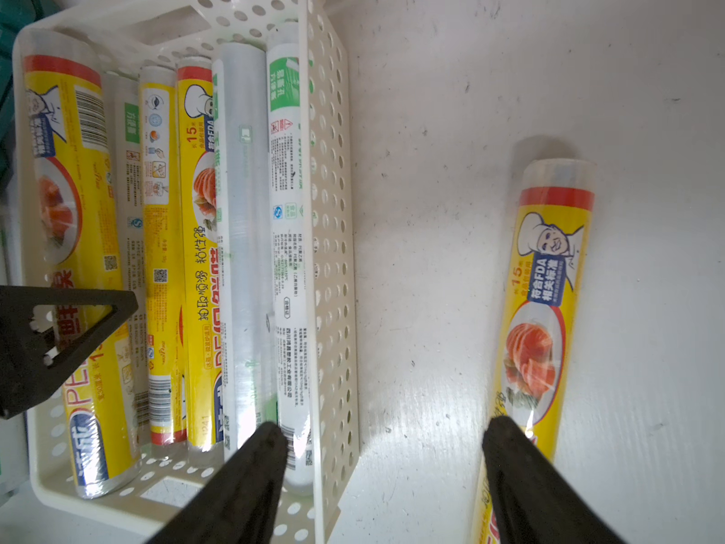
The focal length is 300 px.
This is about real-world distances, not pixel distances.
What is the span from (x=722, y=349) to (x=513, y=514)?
20.2 centimetres

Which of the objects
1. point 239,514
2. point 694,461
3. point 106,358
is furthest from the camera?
point 106,358

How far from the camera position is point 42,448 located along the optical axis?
26.0 cm

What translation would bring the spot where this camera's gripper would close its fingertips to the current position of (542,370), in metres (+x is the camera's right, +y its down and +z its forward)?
(0.100, 0.004, 0.078)

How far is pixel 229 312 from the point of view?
9.12 inches

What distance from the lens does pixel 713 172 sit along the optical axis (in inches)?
6.77

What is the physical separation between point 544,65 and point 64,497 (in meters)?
0.459

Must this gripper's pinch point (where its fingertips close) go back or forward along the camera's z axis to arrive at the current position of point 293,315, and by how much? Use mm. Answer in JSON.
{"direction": "forward", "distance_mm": 117}

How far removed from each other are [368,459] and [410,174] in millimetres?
214

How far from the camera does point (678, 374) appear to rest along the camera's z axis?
18.0cm

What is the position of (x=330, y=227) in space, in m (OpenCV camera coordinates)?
(-0.020, -0.027, 0.198)

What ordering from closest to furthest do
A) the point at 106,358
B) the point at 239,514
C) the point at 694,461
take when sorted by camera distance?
the point at 239,514 < the point at 694,461 < the point at 106,358

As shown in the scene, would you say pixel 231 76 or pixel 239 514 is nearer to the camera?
pixel 239 514

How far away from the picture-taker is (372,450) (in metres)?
0.247

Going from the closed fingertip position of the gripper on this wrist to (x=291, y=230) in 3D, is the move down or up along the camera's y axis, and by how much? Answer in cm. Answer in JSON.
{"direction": "up", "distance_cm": 7.6}

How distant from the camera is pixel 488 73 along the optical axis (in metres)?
0.210

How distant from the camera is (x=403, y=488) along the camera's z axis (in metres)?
0.240

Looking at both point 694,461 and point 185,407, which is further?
point 185,407

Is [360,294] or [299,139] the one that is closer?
[299,139]

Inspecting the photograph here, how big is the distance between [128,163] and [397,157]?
9.19 inches

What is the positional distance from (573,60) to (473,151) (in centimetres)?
8.1

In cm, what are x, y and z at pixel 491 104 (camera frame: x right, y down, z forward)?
(9.1, -11.1, 21.0)

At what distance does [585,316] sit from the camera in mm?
196

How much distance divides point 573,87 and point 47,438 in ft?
1.542

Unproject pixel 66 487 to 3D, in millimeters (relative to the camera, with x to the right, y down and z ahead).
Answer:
(-233, 158, 254)

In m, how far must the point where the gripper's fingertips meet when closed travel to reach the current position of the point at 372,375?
0.152

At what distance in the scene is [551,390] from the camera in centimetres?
17.4
